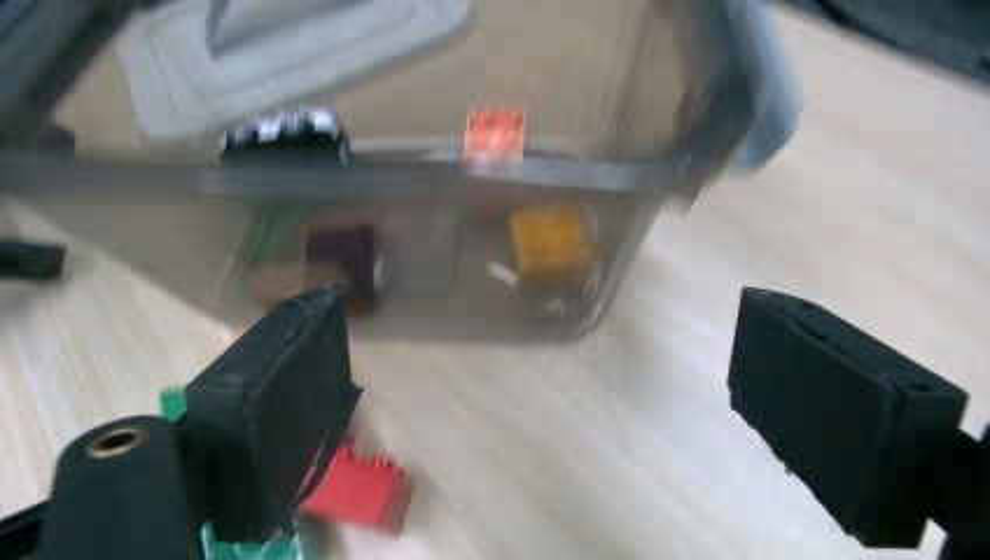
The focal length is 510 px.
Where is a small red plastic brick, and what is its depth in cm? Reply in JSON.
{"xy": [363, 495], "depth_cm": 17.3}
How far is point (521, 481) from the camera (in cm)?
20.1
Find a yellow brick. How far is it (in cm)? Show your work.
Location: (552, 246)
Endpoints: (514, 253), (587, 240)
Size in pixels = √((587 − 514)² + (253 − 240)²) = 74 px
True size ≈ 2.4 cm
Depth = focal length × true size / size in pixels = 510 × 2.4 / 74 = 16.5 cm
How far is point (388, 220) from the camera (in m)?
0.144
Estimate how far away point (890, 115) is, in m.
0.292
